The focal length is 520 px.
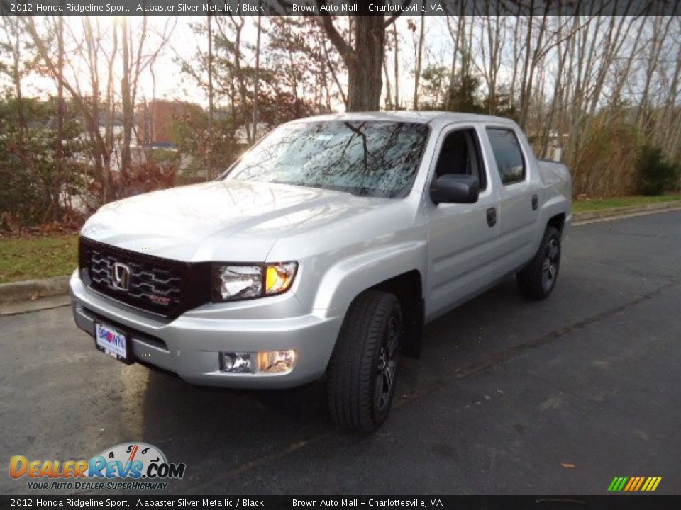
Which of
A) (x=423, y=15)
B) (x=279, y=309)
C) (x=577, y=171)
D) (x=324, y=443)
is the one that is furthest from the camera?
(x=577, y=171)

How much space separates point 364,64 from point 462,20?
6.81 metres

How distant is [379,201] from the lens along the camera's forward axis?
3.02 meters

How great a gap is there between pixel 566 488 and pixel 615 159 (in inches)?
776

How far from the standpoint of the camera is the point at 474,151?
4.01 m

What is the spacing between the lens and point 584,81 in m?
16.8

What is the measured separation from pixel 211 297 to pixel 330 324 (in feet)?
1.84

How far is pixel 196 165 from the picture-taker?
41.0 ft

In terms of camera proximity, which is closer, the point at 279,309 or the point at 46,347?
the point at 279,309

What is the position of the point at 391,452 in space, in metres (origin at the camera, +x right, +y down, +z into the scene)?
(0.26, 1.02, 2.70)

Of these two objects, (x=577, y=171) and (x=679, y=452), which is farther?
(x=577, y=171)

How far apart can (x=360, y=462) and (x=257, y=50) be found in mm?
10031

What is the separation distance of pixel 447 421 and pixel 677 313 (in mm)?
3511

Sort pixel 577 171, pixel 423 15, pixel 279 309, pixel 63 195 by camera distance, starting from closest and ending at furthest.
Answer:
pixel 279 309
pixel 63 195
pixel 423 15
pixel 577 171

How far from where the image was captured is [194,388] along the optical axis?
3275mm

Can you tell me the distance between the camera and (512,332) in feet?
14.8

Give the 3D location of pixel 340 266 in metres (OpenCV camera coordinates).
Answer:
(0.00, 0.06, 2.52)

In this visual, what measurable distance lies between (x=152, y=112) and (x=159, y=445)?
9804mm

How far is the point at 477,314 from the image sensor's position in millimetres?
4949

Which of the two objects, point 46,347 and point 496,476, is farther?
point 46,347

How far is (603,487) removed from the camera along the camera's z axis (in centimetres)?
248

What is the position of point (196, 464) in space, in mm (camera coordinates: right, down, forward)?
(-700, 1022, 2551)

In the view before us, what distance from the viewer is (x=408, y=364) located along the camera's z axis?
3.81 metres
